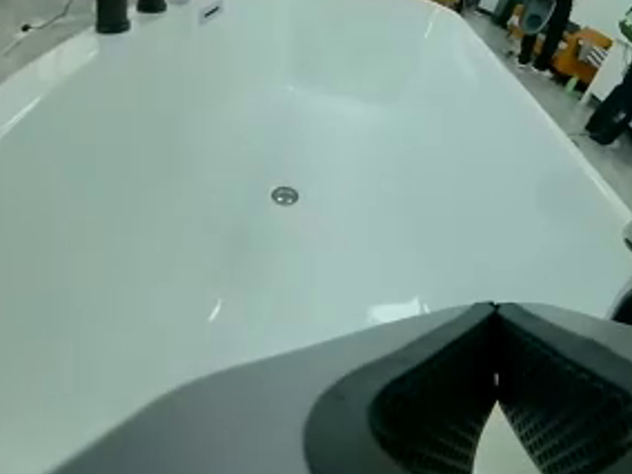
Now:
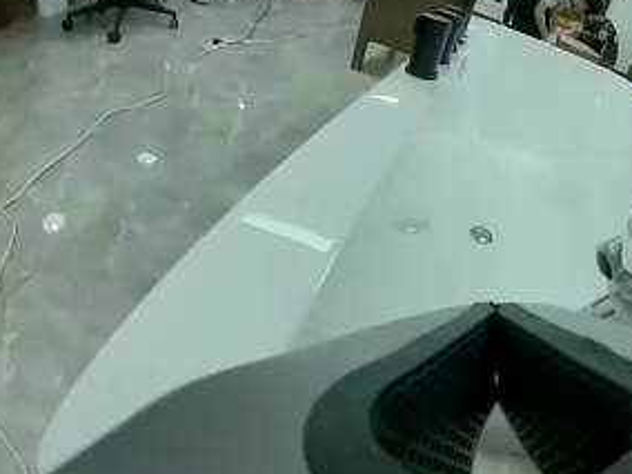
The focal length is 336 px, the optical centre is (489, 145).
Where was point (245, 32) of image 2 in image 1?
[58, 10]
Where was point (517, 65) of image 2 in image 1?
[332, 6]
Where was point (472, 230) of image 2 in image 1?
[275, 191]
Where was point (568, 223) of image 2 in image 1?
[390, 169]
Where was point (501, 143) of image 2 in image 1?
[323, 93]
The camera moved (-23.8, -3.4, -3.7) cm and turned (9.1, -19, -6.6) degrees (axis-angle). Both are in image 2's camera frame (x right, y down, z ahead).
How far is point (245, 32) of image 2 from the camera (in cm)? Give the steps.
In image 1: (58, 10)
Lens distortion: too large to triangulate
Depth by eye ≈ 176.8 cm
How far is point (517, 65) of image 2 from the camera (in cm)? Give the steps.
In image 1: (332, 6)
Lens distortion: too large to triangulate
Depth by eye ≈ 134.2 cm
